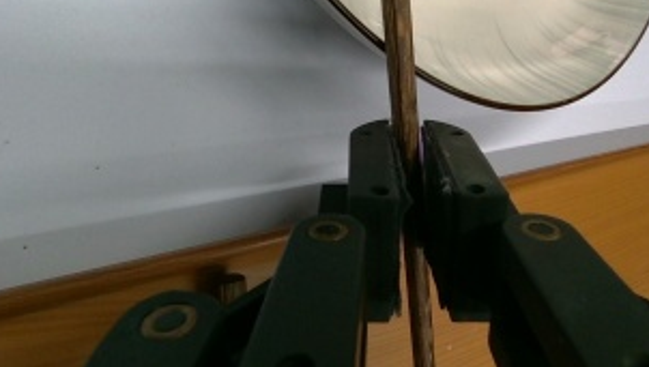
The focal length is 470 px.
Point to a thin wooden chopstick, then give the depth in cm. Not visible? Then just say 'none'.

(400, 33), 8.3 cm

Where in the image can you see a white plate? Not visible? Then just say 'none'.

(521, 33)

